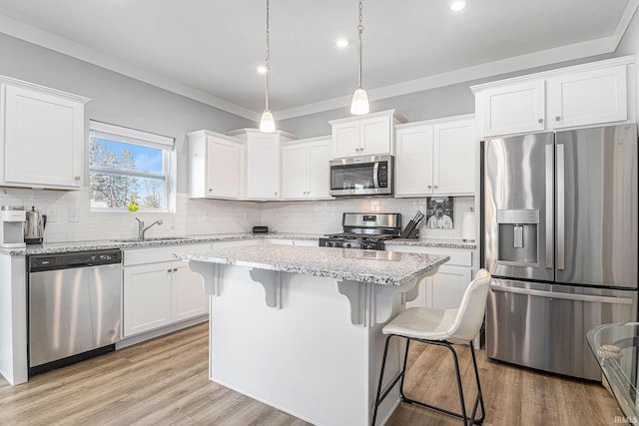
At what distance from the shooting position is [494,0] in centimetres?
251

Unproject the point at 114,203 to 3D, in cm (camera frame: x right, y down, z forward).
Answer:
(-219, -11, 361)

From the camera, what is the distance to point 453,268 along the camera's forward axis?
10.6 ft

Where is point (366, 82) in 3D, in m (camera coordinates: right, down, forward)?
(0.57, -1.57, 4.07)

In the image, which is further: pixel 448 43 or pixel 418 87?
pixel 418 87

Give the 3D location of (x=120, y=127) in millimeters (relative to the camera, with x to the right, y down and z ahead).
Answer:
(-2093, -902, 3555)

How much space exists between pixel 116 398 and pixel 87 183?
210 centimetres

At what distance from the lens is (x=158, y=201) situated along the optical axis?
406 centimetres

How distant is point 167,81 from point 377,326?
368 cm

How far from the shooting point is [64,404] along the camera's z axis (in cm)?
211

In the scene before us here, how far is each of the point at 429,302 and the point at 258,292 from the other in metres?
1.99

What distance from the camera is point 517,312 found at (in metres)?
2.67

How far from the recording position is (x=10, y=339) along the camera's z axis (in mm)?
2354

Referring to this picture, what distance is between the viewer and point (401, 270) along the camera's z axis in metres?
1.49

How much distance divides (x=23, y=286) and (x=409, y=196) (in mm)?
3505

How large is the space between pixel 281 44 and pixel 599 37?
288cm

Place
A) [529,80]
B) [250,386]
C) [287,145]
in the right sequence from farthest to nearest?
1. [287,145]
2. [529,80]
3. [250,386]

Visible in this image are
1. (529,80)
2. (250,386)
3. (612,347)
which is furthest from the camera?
(529,80)

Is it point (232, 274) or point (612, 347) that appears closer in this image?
point (612, 347)

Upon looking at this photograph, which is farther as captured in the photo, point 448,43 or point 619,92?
point 448,43

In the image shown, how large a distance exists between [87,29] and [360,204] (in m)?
3.31

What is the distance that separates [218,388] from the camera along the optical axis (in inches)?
90.6

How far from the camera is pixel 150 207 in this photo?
396 cm
